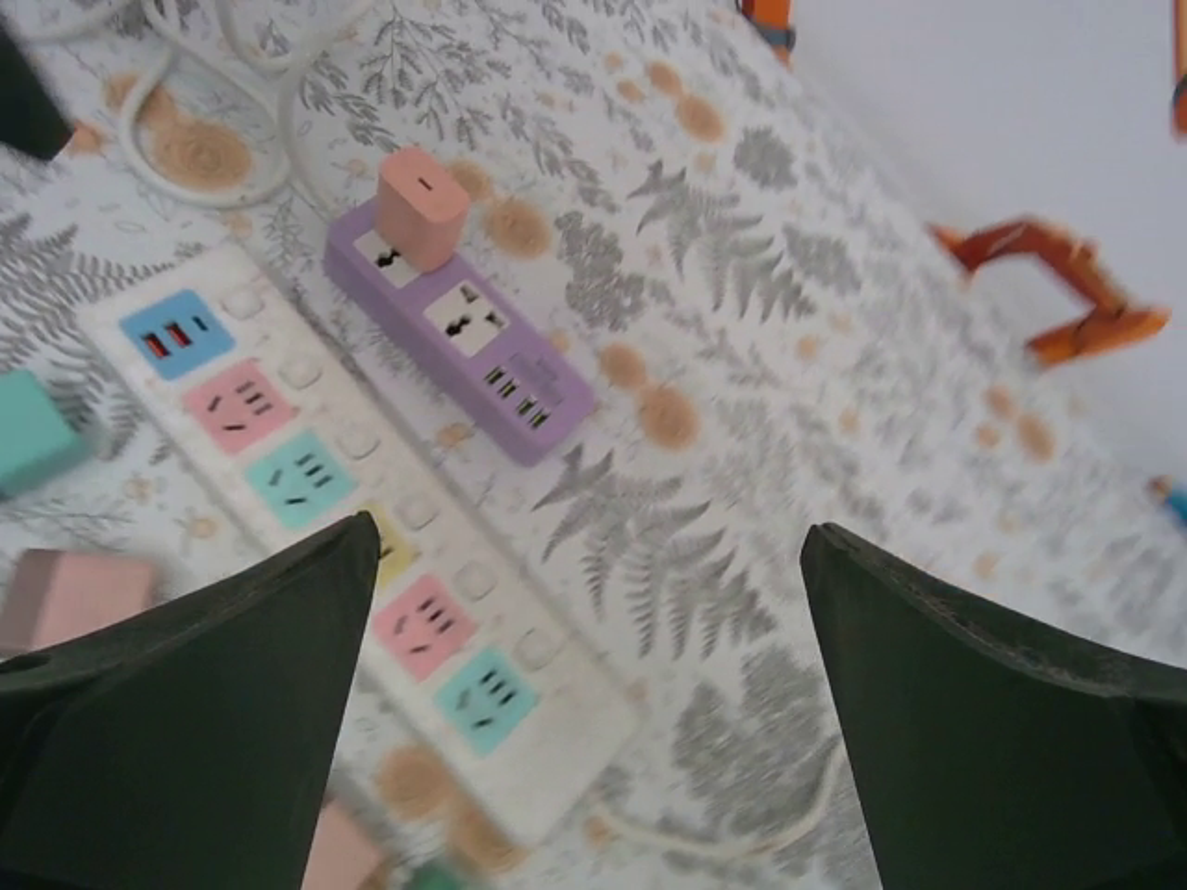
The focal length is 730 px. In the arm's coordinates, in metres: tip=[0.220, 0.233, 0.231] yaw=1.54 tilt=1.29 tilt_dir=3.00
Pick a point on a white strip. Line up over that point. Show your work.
White strip: at (418, 512)
Where the gripper would land: (427, 648)
Gap right in the image ~ -0.010 m
Gap up in the image ~ 0.059 m
Image right, in the arm's axes = (cos(yaw), sin(yaw)) = (cos(1.54), sin(1.54)) = (0.031, 1.000)
Image up, in the arm's axes = (-sin(yaw), cos(yaw)) = (-1.000, 0.031)
Move = gap right * image right + gap up * image up = -0.010 * (0.031, 1.000) + 0.059 * (-1.000, 0.031) = (-0.059, -0.008) m
New position = tip + move = (0.220, 0.233) + (-0.059, -0.008) = (0.161, 0.225) m
Length of the move = sqrt((-0.059)**2 + (-0.008)**2) = 0.060 m
Lined up to begin with (within 0.02 m)? 0.060 >= 0.02, so no
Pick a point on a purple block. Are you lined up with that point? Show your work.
Purple block: at (492, 353)
Where the gripper would land: (427, 648)
Gap right in the image ~ 0.018 m
Gap up in the image ~ 0.149 m
Image right, in the arm's axes = (cos(yaw), sin(yaw)) = (cos(1.54), sin(1.54)) = (0.031, 1.000)
Image up, in the arm's axes = (-sin(yaw), cos(yaw)) = (-1.000, 0.031)
Move = gap right * image right + gap up * image up = 0.018 * (0.031, 1.000) + 0.149 * (-1.000, 0.031) = (-0.148, 0.023) m
New position = tip + move = (0.220, 0.233) + (-0.148, 0.023) = (0.072, 0.256) m
Length of the move = sqrt((-0.148)**2 + 0.023**2) = 0.150 m
Lined up (within 0.02 m)? 0.150 >= 0.02, so no
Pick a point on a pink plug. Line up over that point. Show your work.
Pink plug: at (423, 208)
Where the gripper would land: (427, 648)
Gap right in the image ~ -0.029 m
Gap up in the image ~ 0.190 m
Image right, in the arm's axes = (cos(yaw), sin(yaw)) = (cos(1.54), sin(1.54)) = (0.031, 1.000)
Image up, in the arm's axes = (-sin(yaw), cos(yaw)) = (-1.000, 0.031)
Move = gap right * image right + gap up * image up = -0.029 * (0.031, 1.000) + 0.190 * (-1.000, 0.031) = (-0.191, -0.023) m
New position = tip + move = (0.220, 0.233) + (-0.191, -0.023) = (0.029, 0.210) m
Length of the move = sqrt((-0.191)**2 + (-0.023)**2) = 0.192 m
Lined up to begin with (within 0.02 m)? 0.192 >= 0.02, so no
